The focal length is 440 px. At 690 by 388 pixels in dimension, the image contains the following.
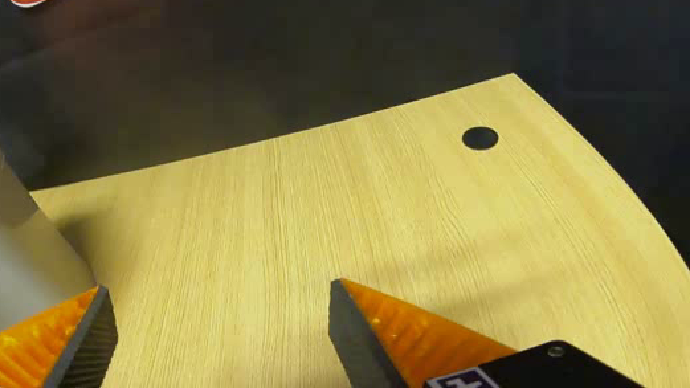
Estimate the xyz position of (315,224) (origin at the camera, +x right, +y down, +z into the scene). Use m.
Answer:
(-0.035, 0.043, 0.539)

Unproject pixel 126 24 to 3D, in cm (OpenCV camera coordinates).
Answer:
(-26.6, -23.9, 44.4)

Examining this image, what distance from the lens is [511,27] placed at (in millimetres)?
583

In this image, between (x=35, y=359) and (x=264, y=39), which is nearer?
(x=35, y=359)

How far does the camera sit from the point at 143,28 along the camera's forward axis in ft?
1.495

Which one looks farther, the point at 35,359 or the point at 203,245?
the point at 203,245

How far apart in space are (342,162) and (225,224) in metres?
0.188

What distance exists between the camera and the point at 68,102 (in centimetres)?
51.0

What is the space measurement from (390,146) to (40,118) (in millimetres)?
531

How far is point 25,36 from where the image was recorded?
411 mm

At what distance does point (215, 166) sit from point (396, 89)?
311mm

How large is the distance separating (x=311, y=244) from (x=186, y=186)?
0.241m

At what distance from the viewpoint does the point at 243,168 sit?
0.630 m

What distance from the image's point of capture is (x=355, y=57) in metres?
0.569

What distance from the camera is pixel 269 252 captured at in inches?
20.43

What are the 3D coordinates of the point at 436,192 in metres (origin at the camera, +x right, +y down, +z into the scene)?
(0.118, 0.002, 0.543)

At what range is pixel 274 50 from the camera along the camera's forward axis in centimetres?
53.1

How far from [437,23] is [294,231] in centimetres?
37.1

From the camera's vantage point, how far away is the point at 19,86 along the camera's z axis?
0.464m

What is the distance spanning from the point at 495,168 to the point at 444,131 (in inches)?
4.22

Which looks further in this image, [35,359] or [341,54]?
[341,54]
